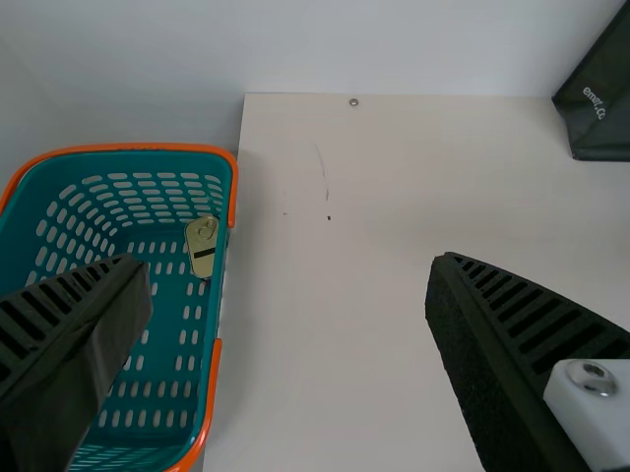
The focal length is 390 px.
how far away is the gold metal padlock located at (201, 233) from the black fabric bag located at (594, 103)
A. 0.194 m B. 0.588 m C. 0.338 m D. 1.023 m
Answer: B.
